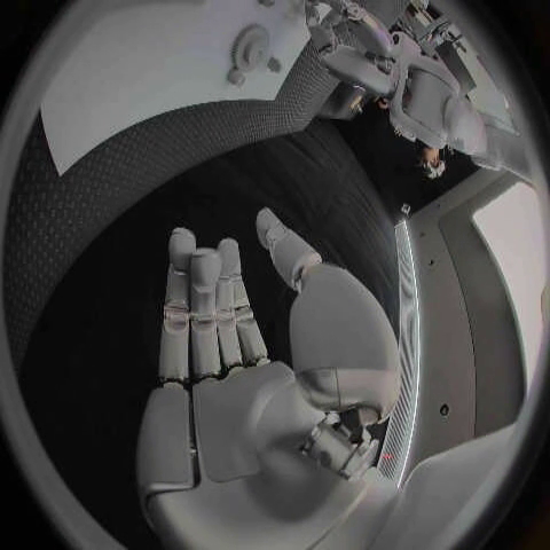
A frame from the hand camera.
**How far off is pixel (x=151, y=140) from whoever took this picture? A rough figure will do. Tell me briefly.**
Roughly 140 millimetres from the viewpoint.

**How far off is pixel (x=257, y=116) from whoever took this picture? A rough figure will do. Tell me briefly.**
Roughly 293 millimetres from the viewpoint.

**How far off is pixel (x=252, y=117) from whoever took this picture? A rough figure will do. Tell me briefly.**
Roughly 285 millimetres from the viewpoint.

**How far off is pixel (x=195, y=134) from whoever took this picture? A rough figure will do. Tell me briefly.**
Roughly 200 millimetres from the viewpoint.

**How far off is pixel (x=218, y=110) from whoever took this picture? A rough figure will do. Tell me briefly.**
Roughly 196 millimetres from the viewpoint.

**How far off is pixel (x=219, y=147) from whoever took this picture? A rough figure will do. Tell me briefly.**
Roughly 283 millimetres from the viewpoint.

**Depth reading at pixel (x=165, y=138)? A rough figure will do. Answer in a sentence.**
The depth is 157 millimetres.

